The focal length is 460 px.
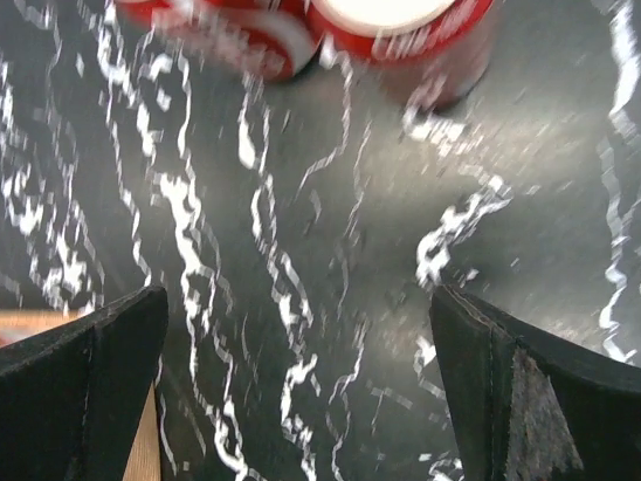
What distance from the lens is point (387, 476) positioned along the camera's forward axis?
26.8 centimetres

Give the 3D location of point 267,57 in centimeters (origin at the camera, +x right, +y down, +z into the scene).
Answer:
(-2.5, -8.7, 21.9)

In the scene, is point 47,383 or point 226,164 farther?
point 226,164

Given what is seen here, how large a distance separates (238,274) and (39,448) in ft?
0.67

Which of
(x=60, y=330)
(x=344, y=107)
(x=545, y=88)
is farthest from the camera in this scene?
(x=344, y=107)

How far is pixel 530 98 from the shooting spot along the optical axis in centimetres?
22.5

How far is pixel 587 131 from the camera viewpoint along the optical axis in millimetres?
219

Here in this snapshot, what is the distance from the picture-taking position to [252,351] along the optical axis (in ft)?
0.94

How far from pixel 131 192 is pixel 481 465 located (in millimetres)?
267

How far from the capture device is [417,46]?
0.448ft

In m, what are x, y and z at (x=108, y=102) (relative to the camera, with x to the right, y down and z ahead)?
(-0.139, -0.090, 0.300)

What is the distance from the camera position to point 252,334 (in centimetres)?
28.5

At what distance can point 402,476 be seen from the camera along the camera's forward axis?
0.870 ft

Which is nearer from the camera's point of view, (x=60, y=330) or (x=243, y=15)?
(x=60, y=330)

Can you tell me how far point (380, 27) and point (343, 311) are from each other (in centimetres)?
17.1

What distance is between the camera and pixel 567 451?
7.1 cm

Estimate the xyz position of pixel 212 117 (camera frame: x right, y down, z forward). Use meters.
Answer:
(-0.065, -0.074, 0.279)

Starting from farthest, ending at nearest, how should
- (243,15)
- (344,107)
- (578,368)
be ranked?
(344,107) → (243,15) → (578,368)

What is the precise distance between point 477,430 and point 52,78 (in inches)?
13.29

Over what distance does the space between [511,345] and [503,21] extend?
0.632 ft

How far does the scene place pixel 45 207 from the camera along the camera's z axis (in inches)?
12.81

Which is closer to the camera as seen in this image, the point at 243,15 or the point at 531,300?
the point at 243,15

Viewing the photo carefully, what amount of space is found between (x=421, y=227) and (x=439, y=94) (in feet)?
0.23
